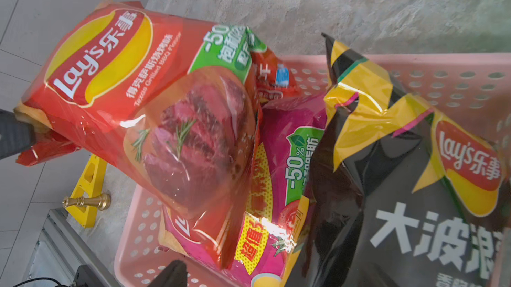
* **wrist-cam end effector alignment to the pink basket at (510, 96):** 16 centimeters right and 4 centimeters up
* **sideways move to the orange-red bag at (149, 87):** 7 centimeters left
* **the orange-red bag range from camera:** 14 centimeters
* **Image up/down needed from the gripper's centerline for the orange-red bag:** up
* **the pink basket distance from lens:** 16 centimeters
